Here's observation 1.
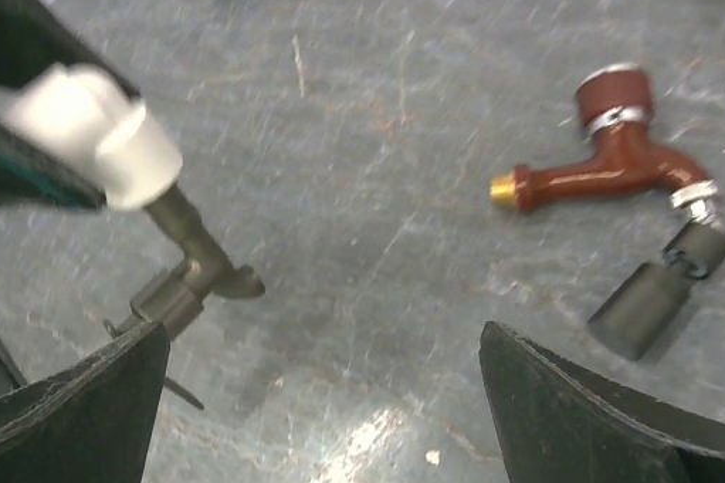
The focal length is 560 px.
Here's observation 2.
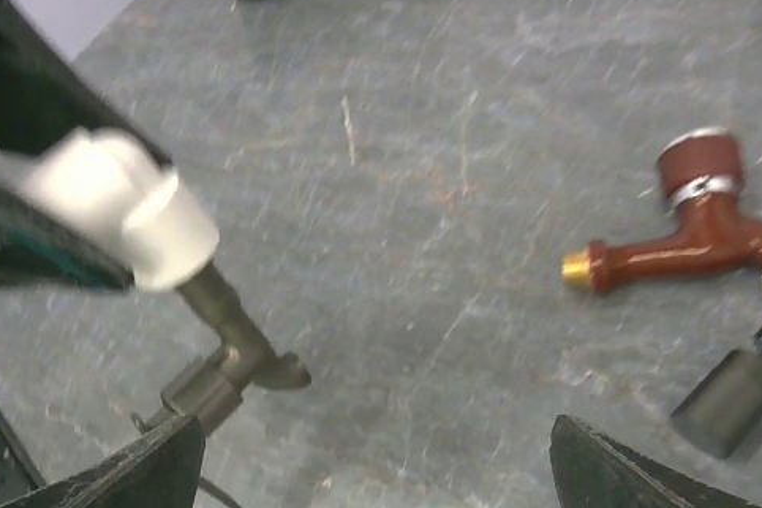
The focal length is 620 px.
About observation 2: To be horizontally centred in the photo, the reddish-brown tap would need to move left.
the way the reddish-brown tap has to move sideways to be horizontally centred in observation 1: left.
